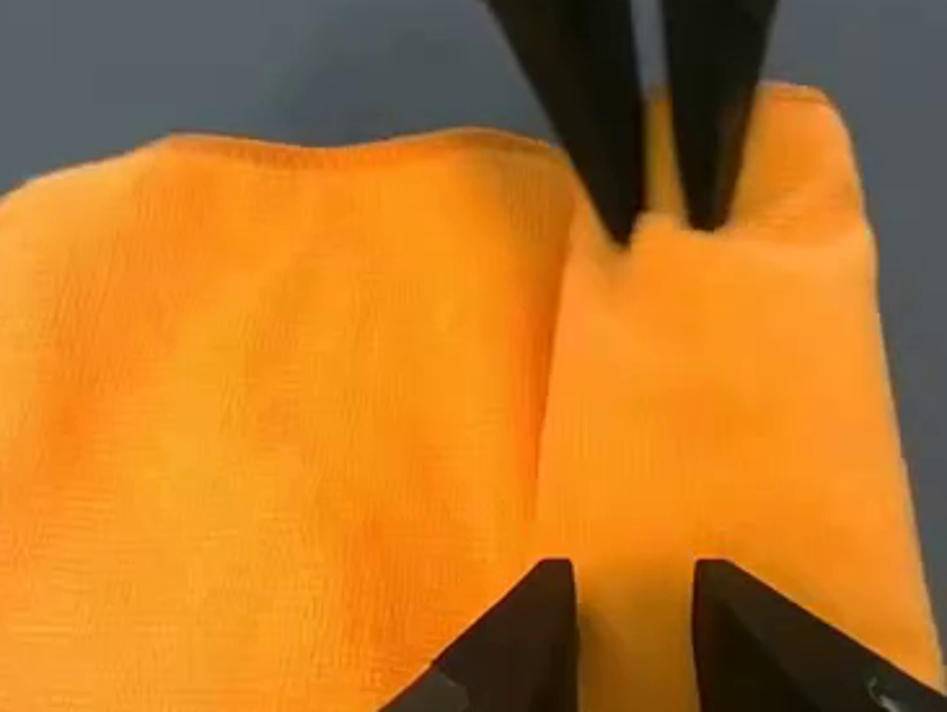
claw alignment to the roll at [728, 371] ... right: 1.7 centimeters, up: 2.3 centimeters
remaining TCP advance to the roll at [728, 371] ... 3.1 centimeters
